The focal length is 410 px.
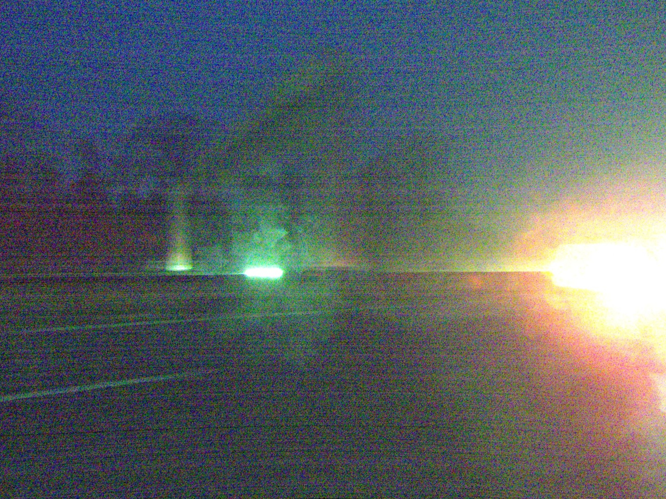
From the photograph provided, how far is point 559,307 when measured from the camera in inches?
449

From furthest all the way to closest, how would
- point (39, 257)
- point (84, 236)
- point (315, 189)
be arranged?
1. point (84, 236)
2. point (39, 257)
3. point (315, 189)

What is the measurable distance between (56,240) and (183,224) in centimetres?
1244

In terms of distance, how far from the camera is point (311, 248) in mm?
12973

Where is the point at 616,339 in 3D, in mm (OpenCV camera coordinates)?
(4373, 1329, 6331)

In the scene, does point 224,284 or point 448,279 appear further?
point 448,279

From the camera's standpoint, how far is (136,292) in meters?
9.09

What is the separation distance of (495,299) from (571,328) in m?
4.64

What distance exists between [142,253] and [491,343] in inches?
1543

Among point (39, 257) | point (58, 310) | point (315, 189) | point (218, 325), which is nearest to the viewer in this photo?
point (218, 325)

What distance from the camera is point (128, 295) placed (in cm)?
900

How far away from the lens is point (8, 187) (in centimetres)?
4172

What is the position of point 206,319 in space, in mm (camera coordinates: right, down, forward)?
(-2613, 1402, 8447)

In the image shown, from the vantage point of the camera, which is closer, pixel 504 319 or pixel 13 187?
pixel 504 319

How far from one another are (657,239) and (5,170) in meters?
52.3

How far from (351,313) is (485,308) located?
361cm

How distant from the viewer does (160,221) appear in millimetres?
56762

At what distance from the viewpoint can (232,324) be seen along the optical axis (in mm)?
8013

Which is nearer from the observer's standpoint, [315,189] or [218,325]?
[218,325]

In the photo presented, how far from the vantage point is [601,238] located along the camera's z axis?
42.6ft

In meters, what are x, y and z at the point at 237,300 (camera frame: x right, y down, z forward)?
(-2.36, 1.20, 10.11)

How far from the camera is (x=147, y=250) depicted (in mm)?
39314

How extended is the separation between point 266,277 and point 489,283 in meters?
8.70
